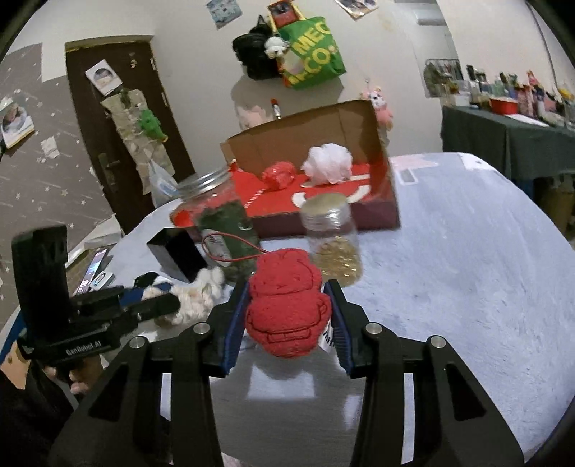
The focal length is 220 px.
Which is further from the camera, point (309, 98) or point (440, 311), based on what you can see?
point (309, 98)

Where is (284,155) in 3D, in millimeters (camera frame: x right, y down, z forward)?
(-3, -170, 494)

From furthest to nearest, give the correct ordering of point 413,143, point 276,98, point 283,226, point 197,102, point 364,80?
point 197,102 > point 276,98 > point 413,143 > point 364,80 > point 283,226

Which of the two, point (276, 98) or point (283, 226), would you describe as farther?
point (276, 98)

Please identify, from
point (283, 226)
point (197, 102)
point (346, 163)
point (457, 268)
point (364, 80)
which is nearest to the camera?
point (457, 268)

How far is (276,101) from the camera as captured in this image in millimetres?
1194

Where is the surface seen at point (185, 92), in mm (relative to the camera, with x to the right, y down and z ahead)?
(-749, -1019, 1305)

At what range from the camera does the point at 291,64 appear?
89.5cm

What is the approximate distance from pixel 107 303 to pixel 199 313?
107mm

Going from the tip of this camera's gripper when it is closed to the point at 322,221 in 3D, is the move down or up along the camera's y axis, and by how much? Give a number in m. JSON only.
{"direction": "up", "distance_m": 0.043}

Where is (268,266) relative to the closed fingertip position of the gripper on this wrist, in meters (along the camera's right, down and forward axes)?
(-0.010, -0.017, -0.011)

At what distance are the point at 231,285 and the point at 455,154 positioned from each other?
0.50m

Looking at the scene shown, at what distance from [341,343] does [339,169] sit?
341 millimetres

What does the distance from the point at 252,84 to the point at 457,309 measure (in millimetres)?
1470

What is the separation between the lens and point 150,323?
218 millimetres

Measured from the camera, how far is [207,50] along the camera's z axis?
3.522 feet

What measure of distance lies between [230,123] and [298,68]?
0.65 meters

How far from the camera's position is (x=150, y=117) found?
113.2 cm

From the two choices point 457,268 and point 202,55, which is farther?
point 202,55

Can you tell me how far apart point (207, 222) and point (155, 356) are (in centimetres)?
14.9

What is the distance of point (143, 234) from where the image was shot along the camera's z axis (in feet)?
1.72

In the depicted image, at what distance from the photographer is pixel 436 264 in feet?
0.55

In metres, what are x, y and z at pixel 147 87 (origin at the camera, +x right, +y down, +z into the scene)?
(-1.032, -1.058, 1.165)

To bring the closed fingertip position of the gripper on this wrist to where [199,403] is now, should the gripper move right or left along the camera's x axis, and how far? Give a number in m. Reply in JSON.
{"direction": "left", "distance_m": 0.024}

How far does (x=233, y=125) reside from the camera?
4.513 feet

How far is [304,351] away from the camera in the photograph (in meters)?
0.09

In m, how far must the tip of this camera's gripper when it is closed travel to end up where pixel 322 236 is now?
0.06
